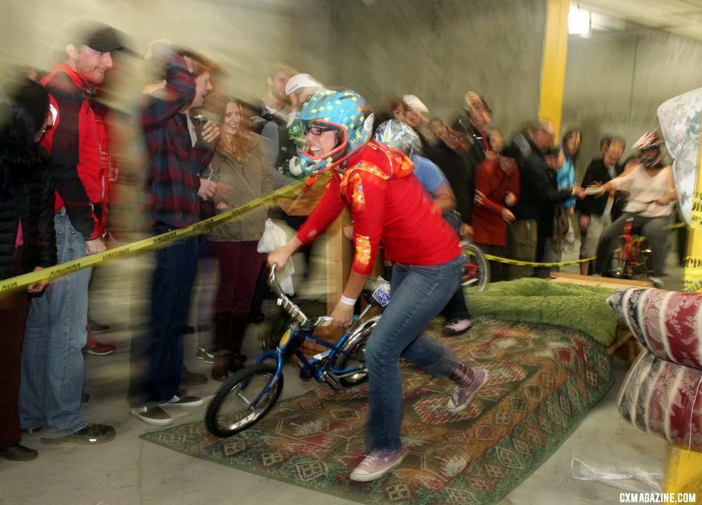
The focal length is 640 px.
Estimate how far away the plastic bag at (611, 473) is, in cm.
257.4
